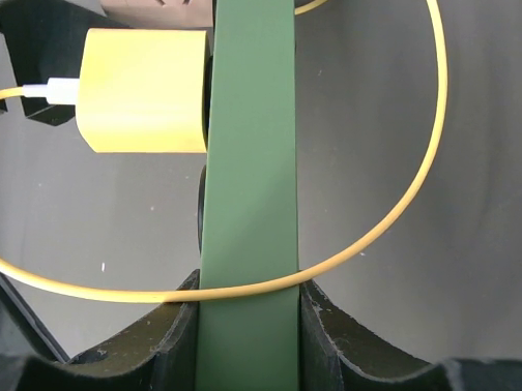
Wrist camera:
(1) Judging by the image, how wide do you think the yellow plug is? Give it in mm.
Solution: 43 millimeters
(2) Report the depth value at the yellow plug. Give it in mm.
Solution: 141 millimeters
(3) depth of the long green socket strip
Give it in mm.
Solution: 110 millimeters
